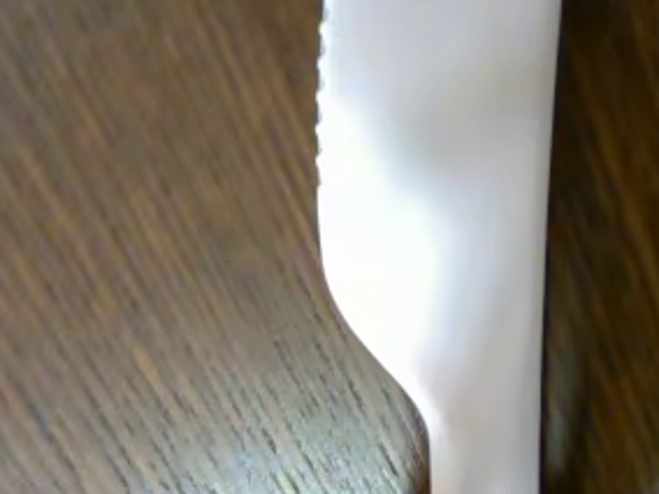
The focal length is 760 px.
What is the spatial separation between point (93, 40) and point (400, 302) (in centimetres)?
3.8

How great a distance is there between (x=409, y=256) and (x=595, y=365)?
2.3cm

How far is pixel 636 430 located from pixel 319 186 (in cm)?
4.4

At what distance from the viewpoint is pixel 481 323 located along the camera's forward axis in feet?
0.26

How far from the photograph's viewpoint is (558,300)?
0.08 metres

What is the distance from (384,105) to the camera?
7.2 centimetres

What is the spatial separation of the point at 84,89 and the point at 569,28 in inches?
1.82

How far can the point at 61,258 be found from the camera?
0.289 ft

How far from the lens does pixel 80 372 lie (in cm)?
9.4

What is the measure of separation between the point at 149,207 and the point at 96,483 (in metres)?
0.04

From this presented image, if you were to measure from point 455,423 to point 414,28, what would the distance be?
4.3 cm

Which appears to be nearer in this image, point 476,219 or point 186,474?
point 476,219

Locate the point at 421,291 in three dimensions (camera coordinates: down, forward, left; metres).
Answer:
(0.005, 0.079, -0.010)

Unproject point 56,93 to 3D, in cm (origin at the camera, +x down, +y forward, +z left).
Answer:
(-1.4, 8.1, 2.5)

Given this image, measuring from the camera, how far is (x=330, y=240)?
7.9 centimetres

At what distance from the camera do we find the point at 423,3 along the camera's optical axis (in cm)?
6.8

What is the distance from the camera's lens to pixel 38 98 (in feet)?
0.27

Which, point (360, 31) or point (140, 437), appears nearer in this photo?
point (360, 31)

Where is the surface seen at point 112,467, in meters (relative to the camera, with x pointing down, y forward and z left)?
(0.028, 0.099, 0.026)

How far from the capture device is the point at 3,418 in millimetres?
100
